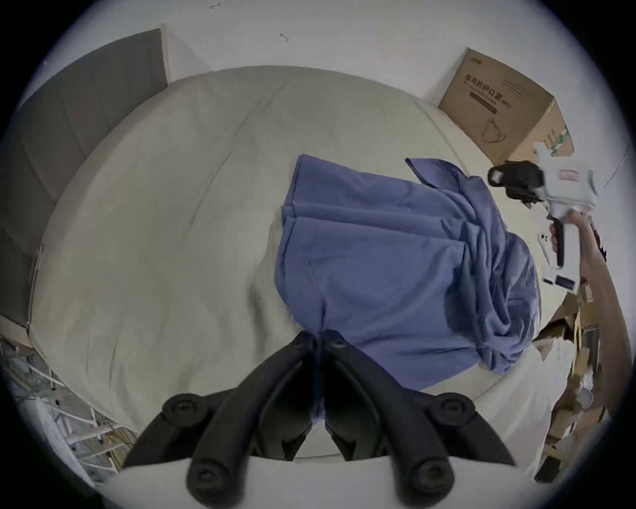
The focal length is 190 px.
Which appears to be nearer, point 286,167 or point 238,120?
point 286,167

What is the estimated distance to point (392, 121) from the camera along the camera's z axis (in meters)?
0.369

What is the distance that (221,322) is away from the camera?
135mm

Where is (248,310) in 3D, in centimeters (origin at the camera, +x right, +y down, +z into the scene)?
(-5.7, 4.5, 14.4)

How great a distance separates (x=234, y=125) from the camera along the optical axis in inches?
10.06

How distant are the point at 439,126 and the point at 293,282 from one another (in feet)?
2.429

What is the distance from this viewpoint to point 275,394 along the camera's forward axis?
0.056 meters

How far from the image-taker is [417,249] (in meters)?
0.196

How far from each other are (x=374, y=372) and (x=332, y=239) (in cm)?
13.4

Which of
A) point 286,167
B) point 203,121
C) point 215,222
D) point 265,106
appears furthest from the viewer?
point 265,106

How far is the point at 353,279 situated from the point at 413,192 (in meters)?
0.160

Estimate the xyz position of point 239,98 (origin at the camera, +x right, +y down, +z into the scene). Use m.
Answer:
(-0.185, -0.370, 0.317)

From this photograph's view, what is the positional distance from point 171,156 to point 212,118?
130mm

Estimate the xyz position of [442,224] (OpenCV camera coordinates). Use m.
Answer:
(0.167, -0.042, 0.217)

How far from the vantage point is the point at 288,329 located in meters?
0.143

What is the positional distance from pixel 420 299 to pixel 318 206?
0.472ft

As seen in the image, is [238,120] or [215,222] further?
[238,120]

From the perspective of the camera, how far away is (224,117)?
26.6cm

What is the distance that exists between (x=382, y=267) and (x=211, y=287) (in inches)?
6.34

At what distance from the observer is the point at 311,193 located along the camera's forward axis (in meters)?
0.206

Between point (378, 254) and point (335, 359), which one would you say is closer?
point (335, 359)

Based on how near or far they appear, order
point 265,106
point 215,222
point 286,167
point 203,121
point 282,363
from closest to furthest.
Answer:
point 282,363, point 215,222, point 286,167, point 203,121, point 265,106

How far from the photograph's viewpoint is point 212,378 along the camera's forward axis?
11.4 centimetres
